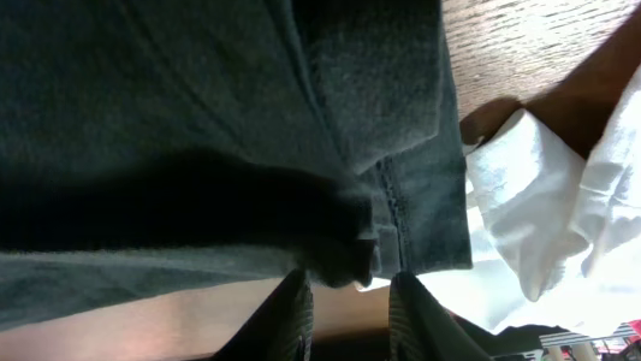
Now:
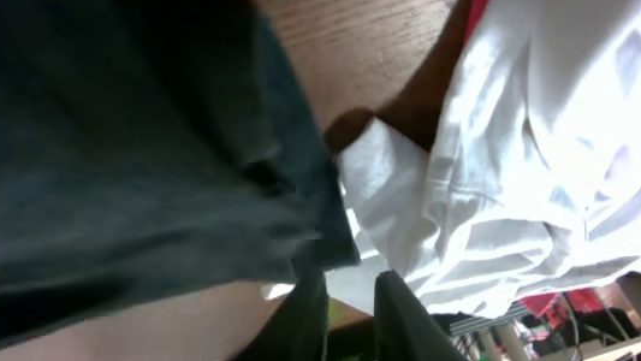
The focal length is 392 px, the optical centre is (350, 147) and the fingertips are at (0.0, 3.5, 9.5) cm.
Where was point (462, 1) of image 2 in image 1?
out of view
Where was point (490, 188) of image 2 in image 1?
out of view
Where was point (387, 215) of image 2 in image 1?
[523, 223]
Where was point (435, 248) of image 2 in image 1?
[582, 267]
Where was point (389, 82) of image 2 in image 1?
[551, 68]
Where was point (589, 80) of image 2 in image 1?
out of view
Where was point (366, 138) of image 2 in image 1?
[510, 133]
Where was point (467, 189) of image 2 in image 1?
[633, 204]
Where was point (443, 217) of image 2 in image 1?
[597, 233]
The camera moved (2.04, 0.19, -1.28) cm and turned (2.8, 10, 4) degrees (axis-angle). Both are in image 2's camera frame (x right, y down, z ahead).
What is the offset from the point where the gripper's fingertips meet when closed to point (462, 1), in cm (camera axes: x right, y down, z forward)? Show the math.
Match in image 1: out of view, so can't triangulate
Depth by eye: about 10.5 cm
Right of the camera = (x - centre x) * depth / focal length = (462 - 350) * 10.5 / 392 = 3.0 cm
Down from the camera = (y - centre y) * depth / focal length = (1 - 147) * 10.5 / 392 = -3.9 cm
From the fingertips = (right, down, depth) - fingertips = (3.0, -3.9, 10.5) - (0.0, 3.5, 9.5) = (3.0, -7.4, 1.0) cm
Between the fingers? no
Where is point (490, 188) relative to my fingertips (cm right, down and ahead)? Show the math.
Match in image 1: out of view, so can't triangulate
Depth by eye: about 13.4 cm
Right of the camera = (x - centre x) * depth / focal length = (490 - 350) * 13.4 / 392 = 4.8 cm
Down from the camera = (y - centre y) * depth / focal length = (188 - 147) * 13.4 / 392 = 1.4 cm
From the fingertips = (right, down, depth) - fingertips = (4.8, 1.4, 13.4) - (0.0, 3.5, 9.5) = (4.8, -2.1, 3.9) cm
Between the fingers? no
